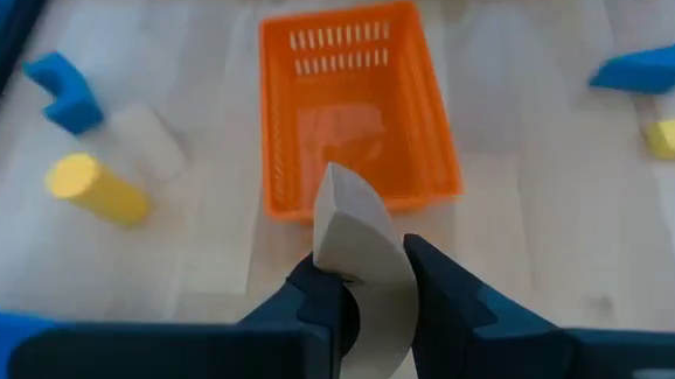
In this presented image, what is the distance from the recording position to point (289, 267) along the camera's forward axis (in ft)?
0.80

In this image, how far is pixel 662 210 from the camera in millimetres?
228

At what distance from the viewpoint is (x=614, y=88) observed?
261mm

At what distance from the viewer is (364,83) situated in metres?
0.29

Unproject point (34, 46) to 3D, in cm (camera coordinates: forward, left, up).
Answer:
(34.7, 28.0, 13.3)

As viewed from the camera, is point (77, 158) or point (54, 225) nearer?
point (77, 158)

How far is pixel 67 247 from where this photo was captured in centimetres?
26.8

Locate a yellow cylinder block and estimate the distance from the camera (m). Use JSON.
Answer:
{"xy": [94, 191], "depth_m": 0.226}

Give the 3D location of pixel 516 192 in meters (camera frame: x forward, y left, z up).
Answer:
(0.243, -0.116, -0.002)

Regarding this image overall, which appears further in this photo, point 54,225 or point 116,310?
point 54,225

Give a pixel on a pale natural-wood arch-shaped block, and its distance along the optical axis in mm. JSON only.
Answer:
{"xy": [355, 247], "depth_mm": 78}

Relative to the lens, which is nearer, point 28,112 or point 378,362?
point 378,362

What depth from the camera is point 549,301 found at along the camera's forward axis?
217 millimetres

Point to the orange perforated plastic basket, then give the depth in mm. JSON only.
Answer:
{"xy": [355, 60], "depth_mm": 282}

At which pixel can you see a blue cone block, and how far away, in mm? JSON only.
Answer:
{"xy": [648, 68], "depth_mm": 243}

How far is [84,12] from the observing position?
1.170 feet

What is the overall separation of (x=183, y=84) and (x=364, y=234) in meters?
0.28

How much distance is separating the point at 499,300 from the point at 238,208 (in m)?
0.22

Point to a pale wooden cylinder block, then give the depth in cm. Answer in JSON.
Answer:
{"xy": [148, 145], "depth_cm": 29.1}

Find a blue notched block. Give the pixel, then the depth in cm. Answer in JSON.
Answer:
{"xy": [65, 90], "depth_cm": 29.1}

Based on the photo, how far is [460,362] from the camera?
0.199ft

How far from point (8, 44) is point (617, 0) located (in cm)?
52.3

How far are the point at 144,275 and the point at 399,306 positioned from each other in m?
0.23
